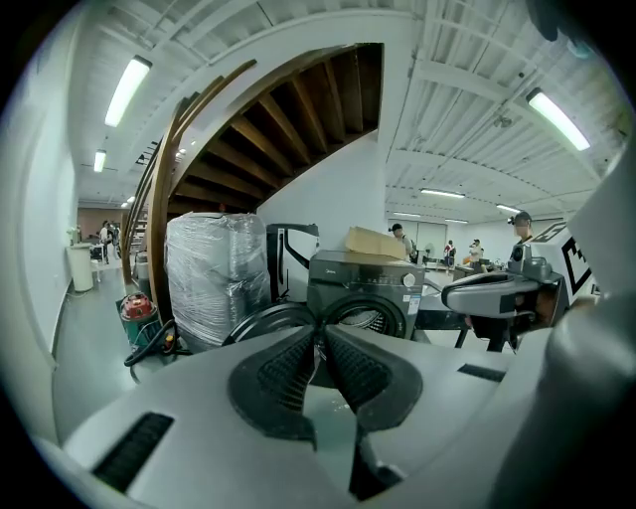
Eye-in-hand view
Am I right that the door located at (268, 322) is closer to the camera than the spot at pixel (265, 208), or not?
Yes
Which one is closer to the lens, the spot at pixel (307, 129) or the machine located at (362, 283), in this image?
The machine located at (362, 283)
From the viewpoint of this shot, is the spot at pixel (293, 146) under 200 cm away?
Yes
